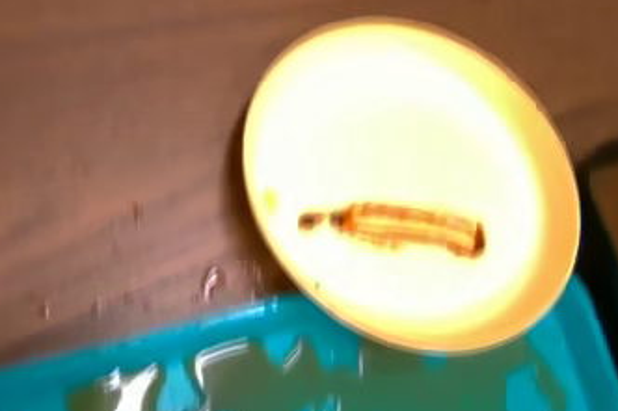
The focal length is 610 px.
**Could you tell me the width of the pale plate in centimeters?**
18.8

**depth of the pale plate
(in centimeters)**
34.1

